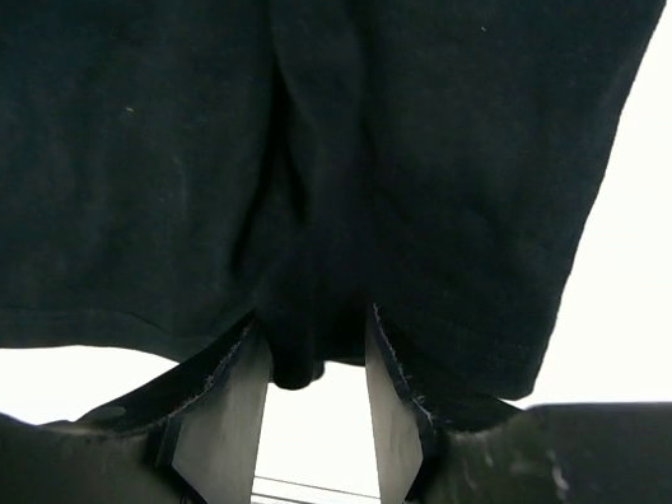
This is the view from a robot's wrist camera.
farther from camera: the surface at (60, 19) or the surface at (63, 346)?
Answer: surface at (63, 346)
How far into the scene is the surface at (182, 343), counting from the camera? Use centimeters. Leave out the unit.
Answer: 17.0
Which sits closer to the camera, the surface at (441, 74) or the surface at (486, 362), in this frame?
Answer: surface at (441, 74)
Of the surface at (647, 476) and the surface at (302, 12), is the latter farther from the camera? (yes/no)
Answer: Yes.
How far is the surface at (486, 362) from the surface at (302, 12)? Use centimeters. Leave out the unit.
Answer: 11.5
